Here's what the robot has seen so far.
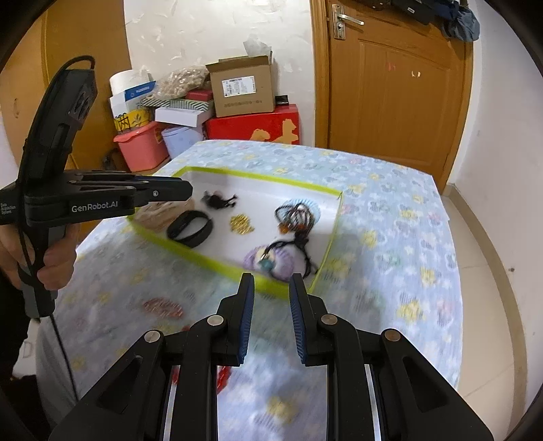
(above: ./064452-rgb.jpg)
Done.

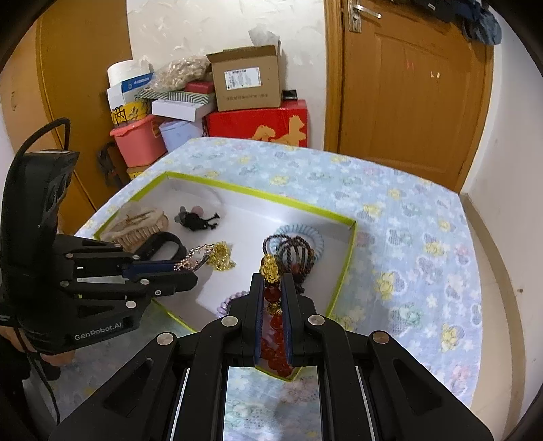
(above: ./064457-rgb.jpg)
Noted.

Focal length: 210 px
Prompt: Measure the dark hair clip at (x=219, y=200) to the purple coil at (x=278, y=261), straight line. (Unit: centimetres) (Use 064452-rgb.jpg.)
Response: 13.5 cm

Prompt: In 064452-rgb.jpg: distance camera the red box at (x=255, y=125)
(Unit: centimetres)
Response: 79.3 cm

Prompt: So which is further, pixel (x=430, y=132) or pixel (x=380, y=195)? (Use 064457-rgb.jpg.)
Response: Pixel (x=430, y=132)

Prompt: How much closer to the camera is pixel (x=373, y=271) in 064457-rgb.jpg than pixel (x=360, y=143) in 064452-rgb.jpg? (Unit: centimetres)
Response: 74.4 cm

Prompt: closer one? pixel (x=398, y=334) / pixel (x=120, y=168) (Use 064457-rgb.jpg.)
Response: Pixel (x=398, y=334)

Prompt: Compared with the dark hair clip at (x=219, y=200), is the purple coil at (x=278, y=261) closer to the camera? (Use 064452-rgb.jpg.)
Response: Yep

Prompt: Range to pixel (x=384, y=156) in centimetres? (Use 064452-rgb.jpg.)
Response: 95.9 cm

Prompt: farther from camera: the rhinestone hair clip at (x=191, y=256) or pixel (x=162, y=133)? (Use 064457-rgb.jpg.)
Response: Pixel (x=162, y=133)

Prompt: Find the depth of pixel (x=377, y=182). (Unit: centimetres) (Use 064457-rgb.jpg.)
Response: 28.2 cm

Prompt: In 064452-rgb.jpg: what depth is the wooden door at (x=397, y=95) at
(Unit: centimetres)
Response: 70.7 cm

